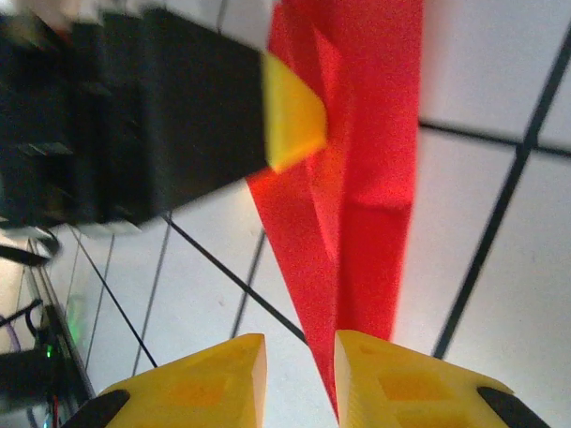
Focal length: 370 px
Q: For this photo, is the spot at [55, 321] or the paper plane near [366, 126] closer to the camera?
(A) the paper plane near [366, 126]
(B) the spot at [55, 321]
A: A
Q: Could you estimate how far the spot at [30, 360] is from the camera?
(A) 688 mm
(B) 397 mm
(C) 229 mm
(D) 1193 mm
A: B
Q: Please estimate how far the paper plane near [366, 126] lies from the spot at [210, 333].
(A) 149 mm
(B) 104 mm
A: A
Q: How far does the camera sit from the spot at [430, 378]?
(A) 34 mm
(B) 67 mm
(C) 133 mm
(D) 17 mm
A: B
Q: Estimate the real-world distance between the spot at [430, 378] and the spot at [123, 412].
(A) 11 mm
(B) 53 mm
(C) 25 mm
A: B
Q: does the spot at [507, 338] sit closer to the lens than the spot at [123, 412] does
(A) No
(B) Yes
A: A
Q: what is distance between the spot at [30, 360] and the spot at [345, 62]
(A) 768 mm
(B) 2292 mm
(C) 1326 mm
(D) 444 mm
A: D
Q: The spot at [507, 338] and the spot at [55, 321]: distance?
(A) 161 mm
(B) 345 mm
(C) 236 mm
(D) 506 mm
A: D
